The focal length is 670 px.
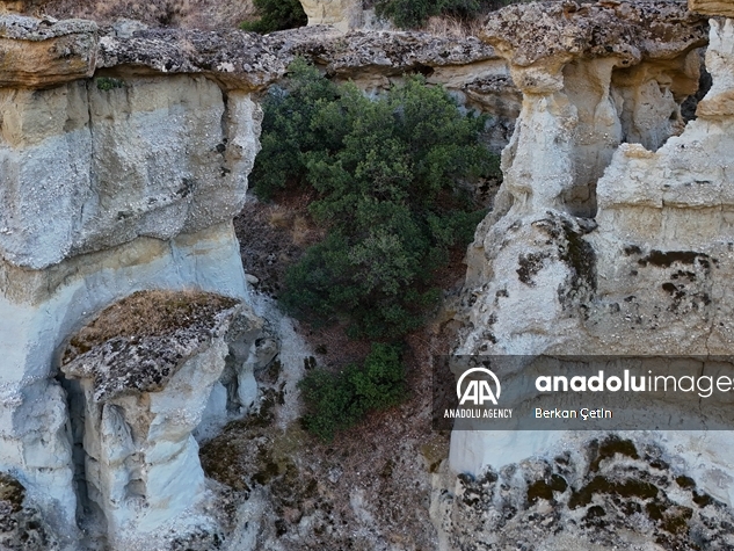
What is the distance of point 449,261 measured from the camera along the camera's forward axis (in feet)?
39.1

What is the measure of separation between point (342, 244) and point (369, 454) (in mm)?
3310

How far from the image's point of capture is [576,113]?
8332mm

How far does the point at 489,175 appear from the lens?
12903 mm

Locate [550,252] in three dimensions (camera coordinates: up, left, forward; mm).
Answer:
(280, -2154, 8051)

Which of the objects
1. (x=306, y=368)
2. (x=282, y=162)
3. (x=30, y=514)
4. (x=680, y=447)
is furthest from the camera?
(x=282, y=162)

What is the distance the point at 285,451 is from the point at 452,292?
151 inches

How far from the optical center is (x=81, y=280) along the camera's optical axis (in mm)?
7804

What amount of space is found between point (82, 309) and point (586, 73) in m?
6.72

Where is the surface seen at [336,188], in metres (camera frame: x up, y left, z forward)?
(1.49, 0.53, 11.47)

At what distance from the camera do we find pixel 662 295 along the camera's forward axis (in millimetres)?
8069

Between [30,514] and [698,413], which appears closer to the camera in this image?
[30,514]

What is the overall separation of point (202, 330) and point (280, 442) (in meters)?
3.08

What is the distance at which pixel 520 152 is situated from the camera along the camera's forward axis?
840 centimetres

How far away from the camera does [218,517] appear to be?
8.26m

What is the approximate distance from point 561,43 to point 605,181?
5.39ft

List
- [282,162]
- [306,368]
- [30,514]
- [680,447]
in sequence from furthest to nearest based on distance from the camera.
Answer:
[282,162], [306,368], [680,447], [30,514]

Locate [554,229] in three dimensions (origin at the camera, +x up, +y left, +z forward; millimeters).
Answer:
(558, -2223, 8095)

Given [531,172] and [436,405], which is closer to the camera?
[531,172]

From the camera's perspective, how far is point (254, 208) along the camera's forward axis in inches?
537

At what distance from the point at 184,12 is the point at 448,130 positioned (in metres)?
12.7

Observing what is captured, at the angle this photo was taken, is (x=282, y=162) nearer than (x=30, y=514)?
No

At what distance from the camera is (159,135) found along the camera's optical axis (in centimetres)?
796
